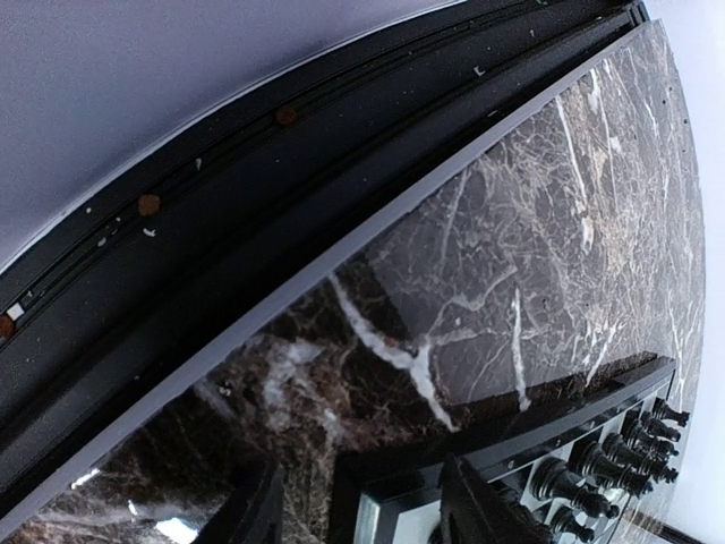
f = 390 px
distance from camera to the spot at x=205, y=348 - 85 mm.
distance from camera to the spot at x=469, y=235 - 116 mm.
the spot at x=562, y=176 depth from viewpoint - 138 mm.
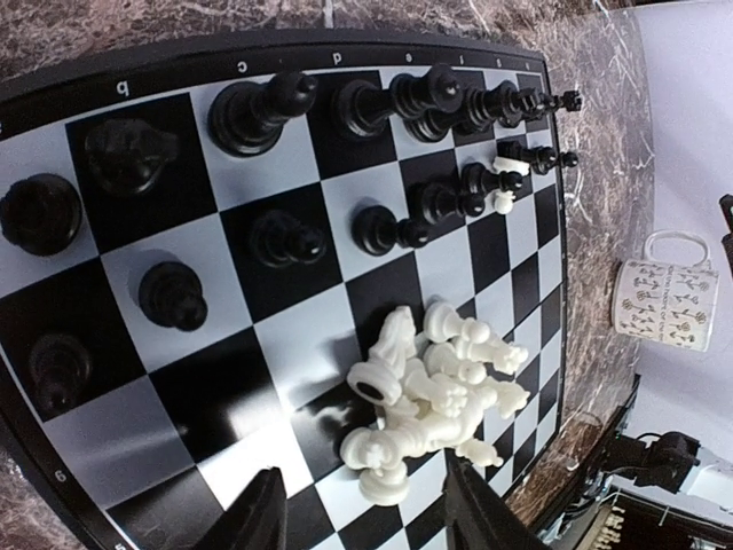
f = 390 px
distance from camera to the spot at x=527, y=233 - 189 mm.
distance from camera to the spot at x=432, y=292 - 146 mm.
the spot at x=410, y=520 depth from viewpoint - 164 mm.
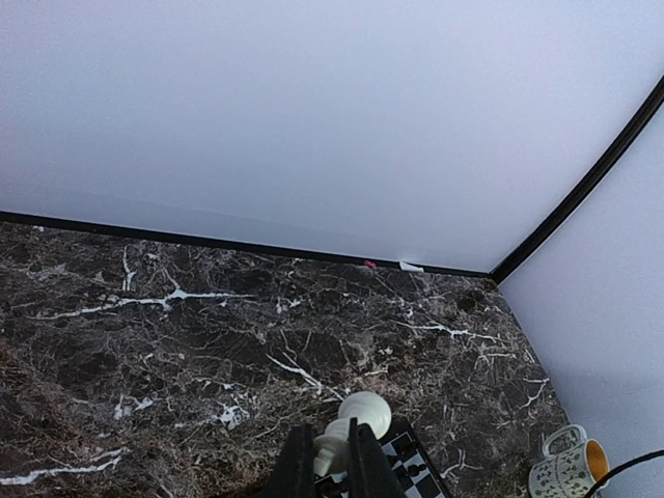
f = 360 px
distance from camera to the spot at x=340, y=234 - 602 mm.
distance from camera to the spot at x=191, y=16 - 285 mm.
the spot at x=335, y=154 depth from viewpoint - 473 mm.
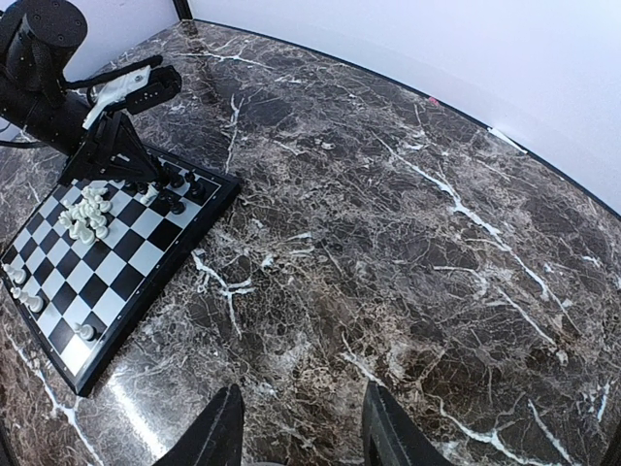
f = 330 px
distance from camera to the spot at x=135, y=223 - 342 mm.
distance from camera to the spot at x=562, y=156 - 344 mm.
the spot at x=49, y=422 depth from viewpoint - 241 mm.
